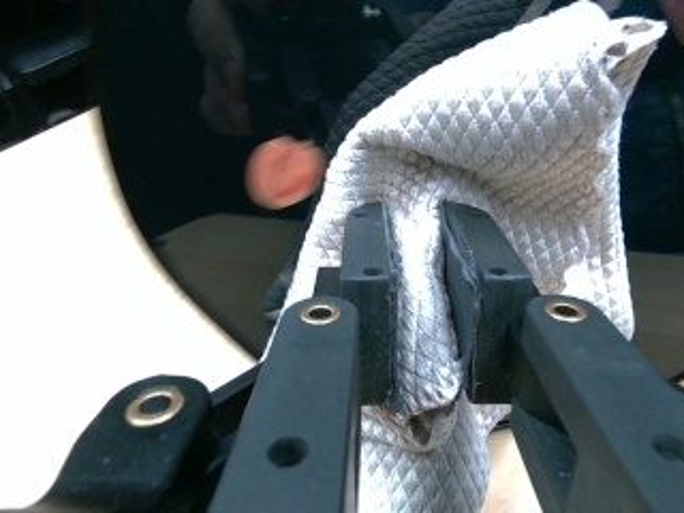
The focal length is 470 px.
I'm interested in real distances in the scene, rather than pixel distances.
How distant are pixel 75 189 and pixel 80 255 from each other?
7.7cm

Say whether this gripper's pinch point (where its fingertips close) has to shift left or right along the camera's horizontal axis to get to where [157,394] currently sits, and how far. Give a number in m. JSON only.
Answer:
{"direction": "left", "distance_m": 0.039}

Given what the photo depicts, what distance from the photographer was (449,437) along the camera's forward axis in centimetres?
8.8

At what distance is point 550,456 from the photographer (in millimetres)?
67

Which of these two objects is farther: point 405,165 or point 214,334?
point 214,334

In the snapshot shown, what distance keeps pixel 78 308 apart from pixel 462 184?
22.4 centimetres

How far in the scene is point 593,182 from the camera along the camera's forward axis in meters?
0.10

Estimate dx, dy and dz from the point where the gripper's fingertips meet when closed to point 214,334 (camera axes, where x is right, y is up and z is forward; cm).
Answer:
(-7.3, -4.1, 11.6)

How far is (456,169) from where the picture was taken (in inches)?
4.06

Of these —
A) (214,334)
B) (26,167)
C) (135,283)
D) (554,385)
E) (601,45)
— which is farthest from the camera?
(26,167)

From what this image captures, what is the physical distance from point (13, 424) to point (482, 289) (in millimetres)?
219

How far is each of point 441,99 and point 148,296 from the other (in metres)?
0.20

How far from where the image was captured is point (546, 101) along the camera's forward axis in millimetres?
89

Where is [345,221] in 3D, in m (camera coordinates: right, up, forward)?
(0.001, 0.007, 0.099)

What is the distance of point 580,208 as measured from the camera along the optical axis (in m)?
0.10

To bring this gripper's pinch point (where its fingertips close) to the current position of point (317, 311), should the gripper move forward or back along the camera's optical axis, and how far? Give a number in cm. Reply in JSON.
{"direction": "back", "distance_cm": 3.2}

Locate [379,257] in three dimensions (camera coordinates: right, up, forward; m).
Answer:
(0.007, 0.000, 0.084)

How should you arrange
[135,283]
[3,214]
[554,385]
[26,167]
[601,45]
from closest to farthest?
[554,385] < [601,45] < [135,283] < [3,214] < [26,167]

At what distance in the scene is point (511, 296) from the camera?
0.08 meters

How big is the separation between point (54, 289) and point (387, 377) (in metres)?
0.25

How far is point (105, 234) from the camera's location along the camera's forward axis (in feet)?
0.97

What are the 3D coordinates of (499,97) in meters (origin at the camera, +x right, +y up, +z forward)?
(0.032, 0.032, 0.091)

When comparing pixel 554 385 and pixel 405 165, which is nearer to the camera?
pixel 554 385

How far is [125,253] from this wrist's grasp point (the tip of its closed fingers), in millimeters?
220

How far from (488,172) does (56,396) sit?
0.21m

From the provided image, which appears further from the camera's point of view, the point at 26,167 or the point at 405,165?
the point at 26,167

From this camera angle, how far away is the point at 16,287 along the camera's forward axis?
10.69 inches
